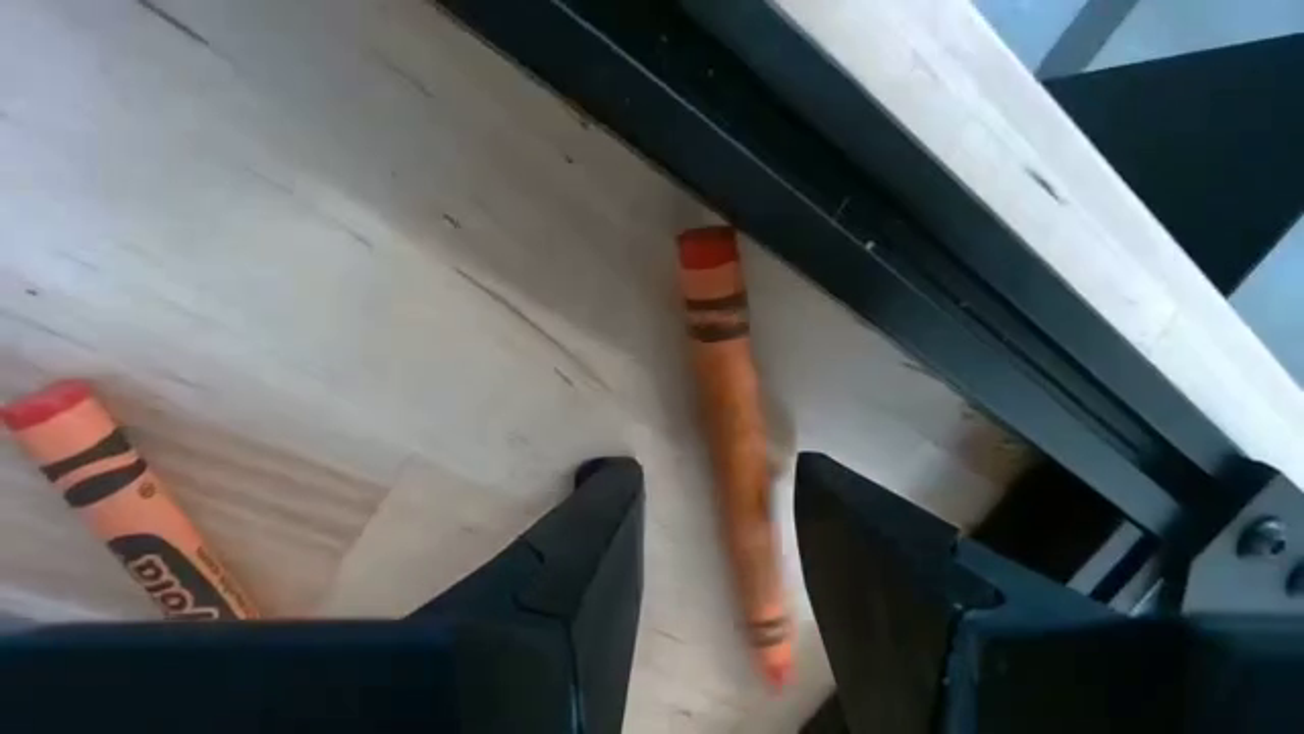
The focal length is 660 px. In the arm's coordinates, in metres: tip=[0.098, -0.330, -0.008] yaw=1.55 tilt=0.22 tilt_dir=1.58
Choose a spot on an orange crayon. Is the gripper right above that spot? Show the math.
Orange crayon: at (70, 437)
Spot straight below the gripper: (727, 476)
Gap right in the image: about -0.086 m
Gap up in the image: about 0.019 m
Image right, in the arm's axes = (cos(yaw), sin(yaw)) = (cos(1.55), sin(1.55)) = (0.021, 1.000)
Image up, in the arm's axes = (-sin(yaw), cos(yaw)) = (-1.000, 0.021)
Move = gap right * image right + gap up * image up = -0.086 * (0.021, 1.000) + 0.019 * (-1.000, 0.021) = (-0.021, -0.086) m
New position = tip + move = (0.098, -0.330) + (-0.021, -0.086) = (0.077, -0.416) m
Distance to move = sqrt((-0.021)^2 + (-0.086)^2) = 0.089 m
Lined up (within 0.02 m)? 0.089 >= 0.02, so no
